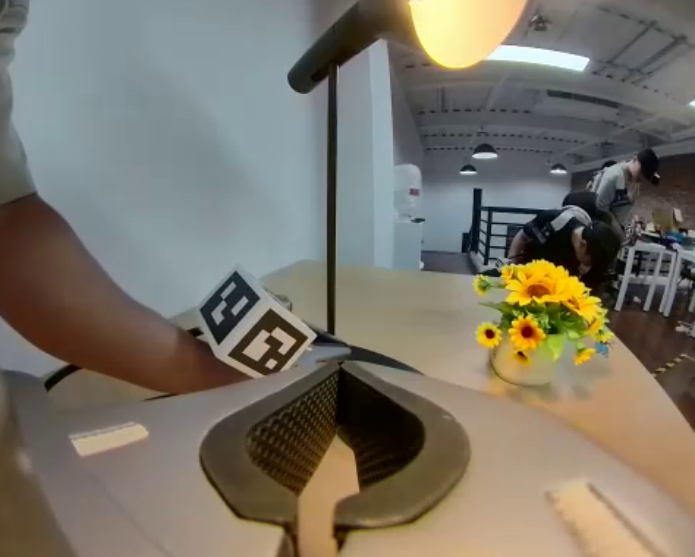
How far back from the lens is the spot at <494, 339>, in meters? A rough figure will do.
Around 0.26 meters.
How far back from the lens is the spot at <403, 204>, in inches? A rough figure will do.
Looks like 66 inches.
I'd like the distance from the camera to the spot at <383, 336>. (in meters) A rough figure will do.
About 0.41 meters.
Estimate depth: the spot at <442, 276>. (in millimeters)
It's roughly 718 millimeters from the lens.
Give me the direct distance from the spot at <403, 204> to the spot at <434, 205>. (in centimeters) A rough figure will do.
My estimate is 341 centimeters.
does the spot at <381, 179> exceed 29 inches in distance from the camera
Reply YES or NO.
YES
